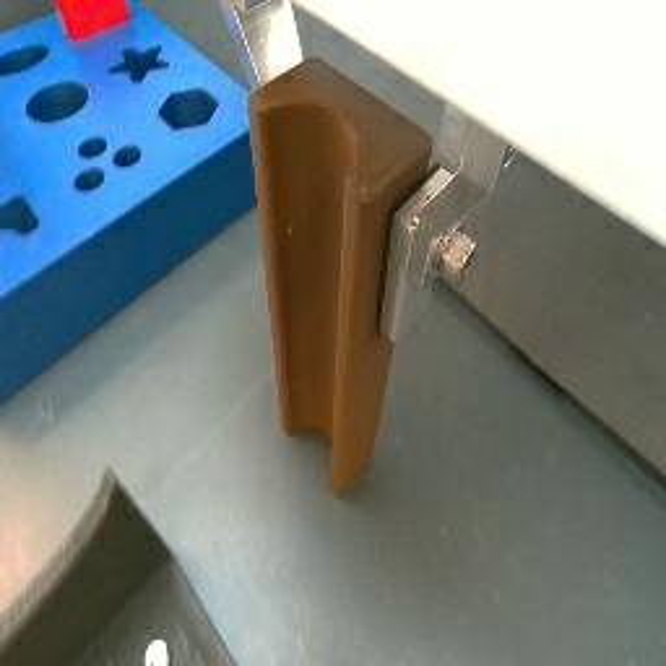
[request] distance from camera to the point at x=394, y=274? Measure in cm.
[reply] Somewhere near 11.6cm.
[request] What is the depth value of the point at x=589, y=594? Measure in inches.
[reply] It's roughly 7.7in from the lens.
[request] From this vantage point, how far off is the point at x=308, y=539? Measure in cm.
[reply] Its depth is about 20.6cm.
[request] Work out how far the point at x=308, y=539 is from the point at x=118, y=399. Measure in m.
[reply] It comes to 0.129m.
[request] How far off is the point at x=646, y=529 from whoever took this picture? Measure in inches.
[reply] That's 8.3in.
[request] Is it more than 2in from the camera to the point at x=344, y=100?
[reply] Yes.
